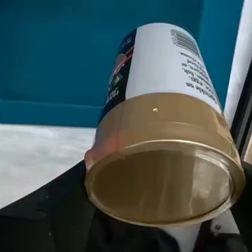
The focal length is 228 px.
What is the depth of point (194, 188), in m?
0.096
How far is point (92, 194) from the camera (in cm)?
8.8
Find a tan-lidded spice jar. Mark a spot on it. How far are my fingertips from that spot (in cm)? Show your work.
Where the fingertips would meet: at (162, 165), depth ≈ 10.9 cm
Tan-lidded spice jar: at (157, 105), depth ≈ 8.9 cm
Forward = object depth - fingertip depth = 8.9 - 10.9 = -2.0 cm
Right of the fingertips ≈ -0.4 cm
Down from the fingertips ≈ -2.7 cm
Distance = sqrt(forward^2 + right^2 + down^2) = sqrt((-2.0)^2 + (-0.4)^2 + (-2.7)^2) = 3.4 cm
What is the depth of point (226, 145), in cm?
8.4
